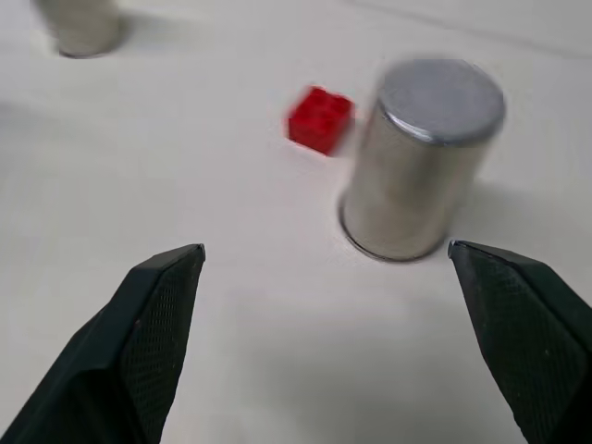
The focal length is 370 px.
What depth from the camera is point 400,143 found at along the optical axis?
0.134 m

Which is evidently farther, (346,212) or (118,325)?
(346,212)

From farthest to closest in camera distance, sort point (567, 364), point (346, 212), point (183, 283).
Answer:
1. point (346, 212)
2. point (183, 283)
3. point (567, 364)

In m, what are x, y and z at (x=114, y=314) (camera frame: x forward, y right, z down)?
(0.065, -0.031, 0.016)

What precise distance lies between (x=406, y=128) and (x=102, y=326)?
0.371 feet

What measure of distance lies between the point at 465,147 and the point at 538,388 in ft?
0.284

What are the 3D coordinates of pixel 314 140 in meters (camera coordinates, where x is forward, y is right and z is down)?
(0.217, 0.014, -0.049)

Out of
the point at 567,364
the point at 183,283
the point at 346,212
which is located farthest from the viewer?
the point at 346,212

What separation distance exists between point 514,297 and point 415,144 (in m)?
0.072

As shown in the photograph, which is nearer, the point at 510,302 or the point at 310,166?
the point at 510,302

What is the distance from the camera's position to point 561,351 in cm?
6.1

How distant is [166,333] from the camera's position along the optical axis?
73mm

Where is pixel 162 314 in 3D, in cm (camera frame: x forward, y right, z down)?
(7.2, -2.5, 1.8)

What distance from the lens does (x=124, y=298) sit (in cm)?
6.8

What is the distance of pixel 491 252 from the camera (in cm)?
8.7

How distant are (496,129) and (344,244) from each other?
0.287 feet

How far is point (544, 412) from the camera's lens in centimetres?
6.5

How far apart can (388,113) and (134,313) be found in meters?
0.109

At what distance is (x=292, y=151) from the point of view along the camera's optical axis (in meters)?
0.224

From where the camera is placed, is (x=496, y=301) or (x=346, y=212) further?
(x=346, y=212)

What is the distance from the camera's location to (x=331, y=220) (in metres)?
0.199

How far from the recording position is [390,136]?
0.446 ft

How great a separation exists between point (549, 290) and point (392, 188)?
8.6 cm
